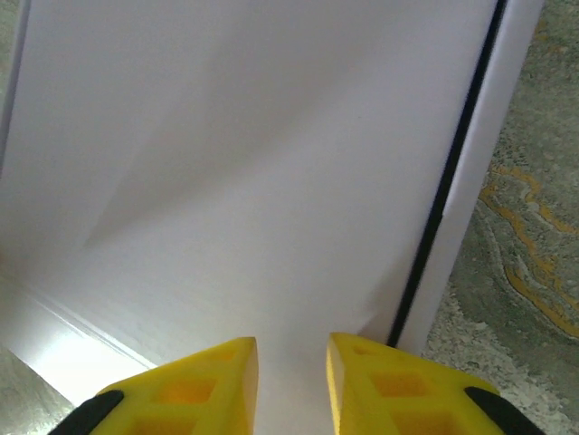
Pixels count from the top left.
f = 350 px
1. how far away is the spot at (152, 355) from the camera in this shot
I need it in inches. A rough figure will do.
I'd say 5 inches.
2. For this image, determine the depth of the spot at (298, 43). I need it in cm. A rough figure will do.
It's roughly 11 centimeters from the lens.
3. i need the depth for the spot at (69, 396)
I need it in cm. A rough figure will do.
Somewhere near 15 centimeters.
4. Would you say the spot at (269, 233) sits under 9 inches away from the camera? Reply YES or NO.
YES
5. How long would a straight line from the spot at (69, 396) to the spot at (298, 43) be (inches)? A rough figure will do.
Close to 7 inches.
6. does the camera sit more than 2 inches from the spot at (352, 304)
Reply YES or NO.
YES
